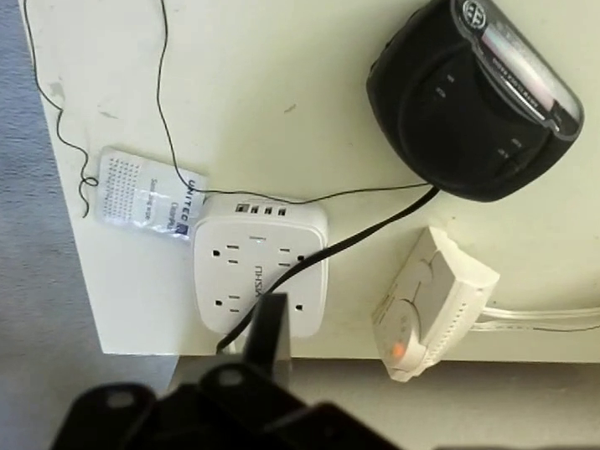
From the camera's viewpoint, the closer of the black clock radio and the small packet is the black clock radio.
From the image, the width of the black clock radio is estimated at 5in.
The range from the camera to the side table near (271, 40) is 16in.
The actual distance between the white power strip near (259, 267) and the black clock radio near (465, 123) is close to 7in.
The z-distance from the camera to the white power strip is 18in.
